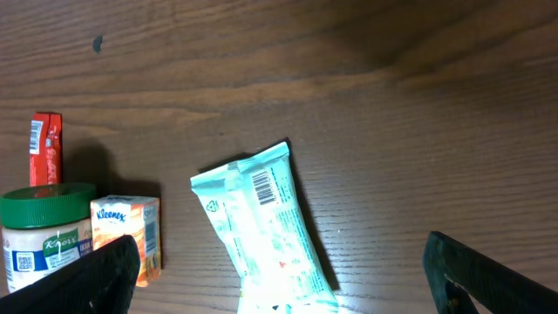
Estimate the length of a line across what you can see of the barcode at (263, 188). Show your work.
True size ≈ 2.4 cm
Opposite edges: (258, 173), (268, 203)
Apparent size = √((268 − 258)² + (203 − 173)²) = 32 px
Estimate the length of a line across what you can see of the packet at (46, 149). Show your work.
True size ≈ 2.8 cm
Opposite edges: (30, 149), (60, 149)
Apparent size = 60 − 30 = 30 px
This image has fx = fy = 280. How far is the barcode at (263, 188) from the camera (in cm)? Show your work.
Distance = focal length × true size ÷ apparent size = 280 × 2.4 ÷ 32 = 21.0 cm
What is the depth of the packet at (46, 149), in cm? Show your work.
Distance = focal length × true size ÷ apparent size = 280 × 2.8 ÷ 30 = 26.1 cm
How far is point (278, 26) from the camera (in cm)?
21.6
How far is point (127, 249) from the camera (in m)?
0.088
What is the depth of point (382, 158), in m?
0.208
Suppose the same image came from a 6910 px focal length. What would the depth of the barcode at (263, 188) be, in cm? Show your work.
Distance = focal length × true size ÷ apparent size = 6910 × 2.4 ÷ 32 = 518.2 cm
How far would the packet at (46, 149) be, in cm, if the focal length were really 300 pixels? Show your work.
Distance = focal length × true size ÷ apparent size = 300 × 2.8 ÷ 30 = 28.0 cm
